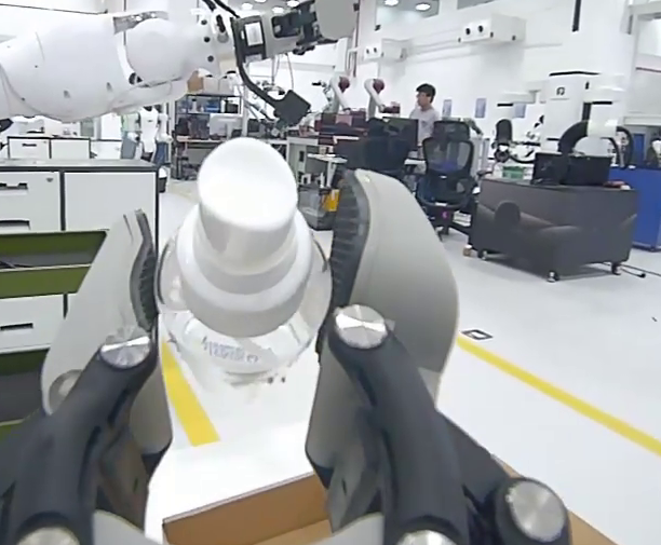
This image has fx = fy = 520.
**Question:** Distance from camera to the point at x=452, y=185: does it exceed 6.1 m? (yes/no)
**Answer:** no

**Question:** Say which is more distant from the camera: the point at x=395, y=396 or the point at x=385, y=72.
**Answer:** point at x=385, y=72

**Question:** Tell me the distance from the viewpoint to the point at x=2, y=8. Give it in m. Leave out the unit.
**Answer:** 5.61

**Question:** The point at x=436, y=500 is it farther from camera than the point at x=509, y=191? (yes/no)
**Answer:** no

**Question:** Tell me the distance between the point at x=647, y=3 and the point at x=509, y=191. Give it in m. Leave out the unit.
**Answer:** 3.18

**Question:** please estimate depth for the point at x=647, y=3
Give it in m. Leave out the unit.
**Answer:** 5.10

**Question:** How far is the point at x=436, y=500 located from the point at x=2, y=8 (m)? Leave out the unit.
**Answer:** 7.63

